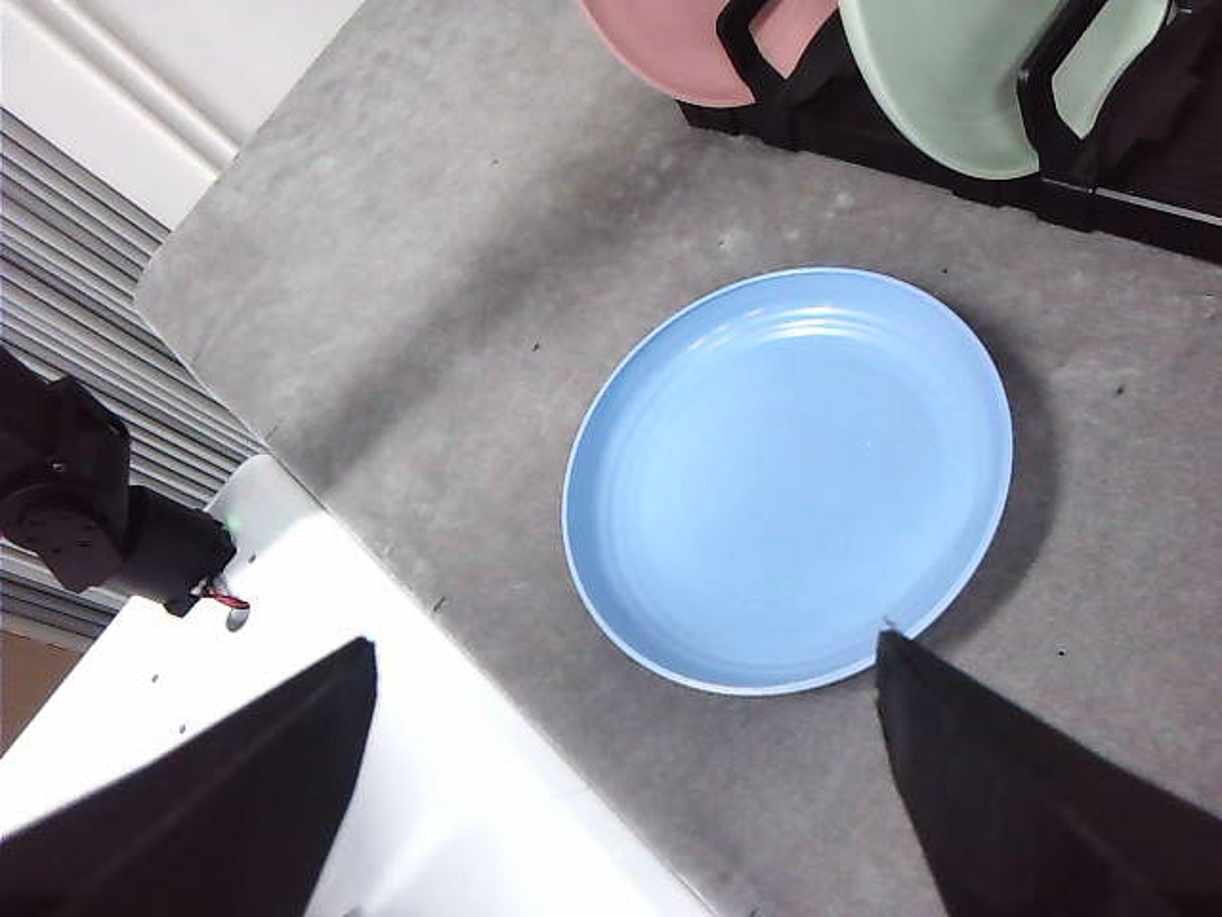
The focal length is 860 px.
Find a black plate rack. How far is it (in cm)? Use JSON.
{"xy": [1138, 180], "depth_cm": 36.1}
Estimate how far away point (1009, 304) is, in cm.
37.5
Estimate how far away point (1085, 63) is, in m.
0.365
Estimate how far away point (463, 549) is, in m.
0.462
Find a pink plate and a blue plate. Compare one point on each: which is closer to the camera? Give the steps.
Pink plate: at (663, 39), depth ≈ 45.5 cm
Blue plate: at (787, 486), depth ≈ 37.9 cm
Compare the depths: 37.9 < 45.5
Answer: blue plate
